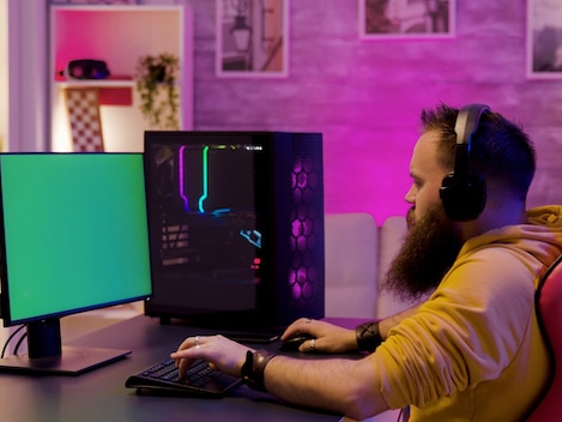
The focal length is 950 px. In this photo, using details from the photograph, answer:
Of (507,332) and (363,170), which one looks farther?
(363,170)

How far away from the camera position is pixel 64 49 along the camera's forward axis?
468 cm

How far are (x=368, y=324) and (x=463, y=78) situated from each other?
7.92 feet

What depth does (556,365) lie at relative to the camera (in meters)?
1.54

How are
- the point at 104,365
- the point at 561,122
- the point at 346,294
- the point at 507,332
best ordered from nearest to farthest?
the point at 507,332
the point at 104,365
the point at 346,294
the point at 561,122

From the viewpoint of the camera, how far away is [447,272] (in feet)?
5.97

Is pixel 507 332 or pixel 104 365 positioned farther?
pixel 104 365

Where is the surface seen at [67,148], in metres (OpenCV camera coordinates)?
(-1.04, -0.31, 4.69)

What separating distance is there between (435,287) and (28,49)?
3092 mm

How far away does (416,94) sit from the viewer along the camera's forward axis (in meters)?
4.46

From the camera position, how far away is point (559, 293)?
1.52 metres

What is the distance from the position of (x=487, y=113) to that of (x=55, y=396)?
0.97 meters

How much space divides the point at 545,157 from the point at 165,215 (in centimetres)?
235

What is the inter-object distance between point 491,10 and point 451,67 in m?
0.32

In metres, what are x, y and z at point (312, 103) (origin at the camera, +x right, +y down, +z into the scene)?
(0.15, -0.51, 4.55)

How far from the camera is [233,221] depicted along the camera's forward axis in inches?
100

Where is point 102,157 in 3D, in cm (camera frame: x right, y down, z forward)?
(-40, -12, 216)

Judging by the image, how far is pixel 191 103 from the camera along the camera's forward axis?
15.1 ft

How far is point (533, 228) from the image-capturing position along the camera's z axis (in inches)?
70.0

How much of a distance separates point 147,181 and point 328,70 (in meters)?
2.08

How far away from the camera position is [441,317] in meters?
1.59

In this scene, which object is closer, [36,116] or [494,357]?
[494,357]

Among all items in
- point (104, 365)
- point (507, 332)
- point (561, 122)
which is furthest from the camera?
point (561, 122)
